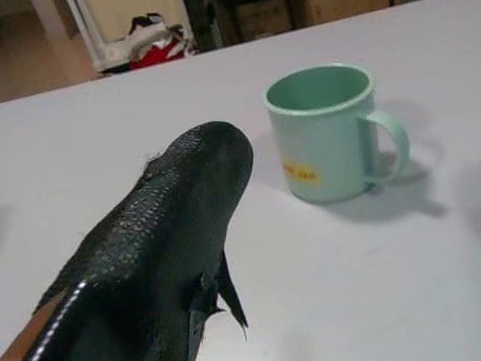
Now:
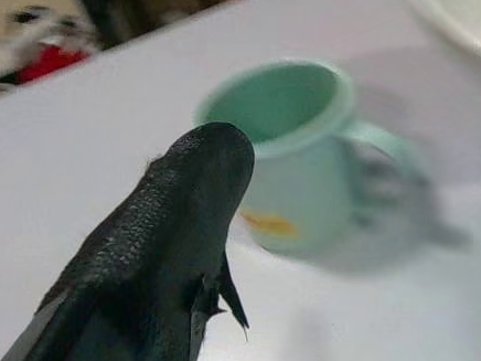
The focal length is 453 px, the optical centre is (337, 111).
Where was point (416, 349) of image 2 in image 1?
[384, 274]
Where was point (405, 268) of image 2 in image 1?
[393, 226]
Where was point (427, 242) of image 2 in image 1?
[415, 212]
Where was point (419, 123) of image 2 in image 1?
[437, 132]
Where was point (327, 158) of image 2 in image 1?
[347, 130]
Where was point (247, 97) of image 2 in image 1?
[302, 85]
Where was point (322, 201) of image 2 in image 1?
[340, 164]
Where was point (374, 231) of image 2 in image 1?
[378, 199]
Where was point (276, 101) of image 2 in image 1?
[323, 92]
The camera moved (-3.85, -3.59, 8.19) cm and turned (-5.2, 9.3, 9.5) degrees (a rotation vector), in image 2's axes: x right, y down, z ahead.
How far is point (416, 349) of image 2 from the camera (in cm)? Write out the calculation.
Same point in image 1: (384, 274)
Lens distortion: small
Without the rotation = (384, 274) rotated by (5.2, -9.3, -9.5) degrees = (332, 224)
Disparity in y = 224 - 349 = -125 px
Pixels from centre = 224 - 111 = 113 px
Depth = (focal length * move down - pixels from centre * move ahead) / disparity = (453 * (-3.59) - 113 * 8.19) / (-125) = (-1626.27 - 925.47) / (-125) = -2551.74 / (-125) = 20.4 cm
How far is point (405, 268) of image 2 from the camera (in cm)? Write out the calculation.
Same point in image 1: (393, 226)
Lens distortion: small
Without the rotation = (393, 226) rotated by (5.2, -9.3, -9.5) degrees = (333, 178)
Disparity in y = 178 - 268 = -90 px
Pixels from centre = 178 - 111 = 67 px
Depth = (focal length * move down - pixels from centre * move ahead) / disparity = (453 * (-3.59) - 67 * 8.19) / (-90) = (-1626.27 - 548.73) / (-90) = -2175 / (-90) = 24.2 cm
